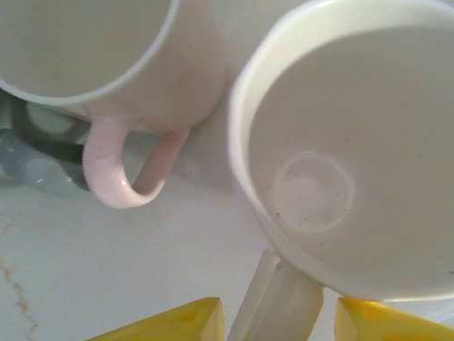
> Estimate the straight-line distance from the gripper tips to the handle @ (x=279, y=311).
The gap is 4 millimetres.
